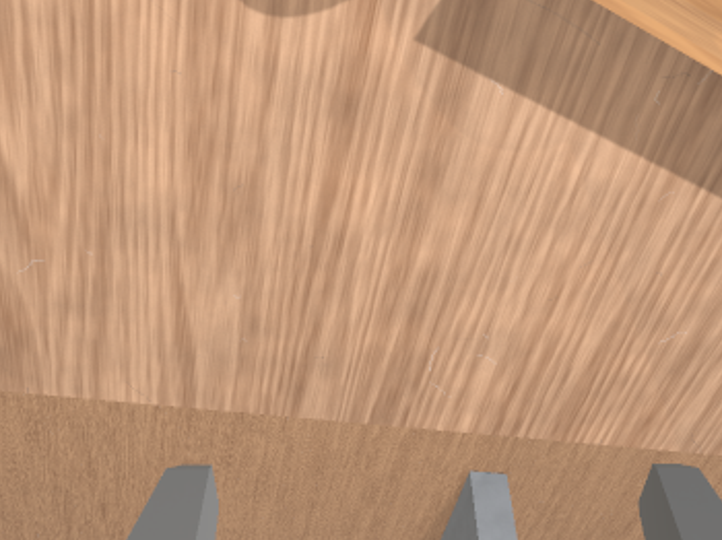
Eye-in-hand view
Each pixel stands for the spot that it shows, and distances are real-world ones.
[request] how far apart the spot at pixel <613, 227> and the spot at pixel <298, 374>
[reply] ~22.0 cm
[request] What's the range from the camera to the spot at pixel <555, 174>?
[reply] ~46.6 cm
[request] Which object has the greater depth, the spot at pixel <298, 374> or the spot at pixel <611, 157>?
[reply] the spot at pixel <298, 374>
[request] Which sits further from the lens, the spot at pixel <147, 487> or the spot at pixel <601, 151>?
[reply] the spot at pixel <147, 487>
[request] Say which is nearer to the lens: the spot at pixel <496, 427> or the spot at pixel <613, 227>.
[reply] the spot at pixel <613, 227>
[request] How far would I have to move to get from the spot at pixel <496, 427> to the spot at pixel <555, 174> in a straight line?
[reply] ~22.0 cm
[request] Find the distance between the spot at pixel <601, 151> and the spot at pixel <147, 487>.
[reply] ~186.8 cm
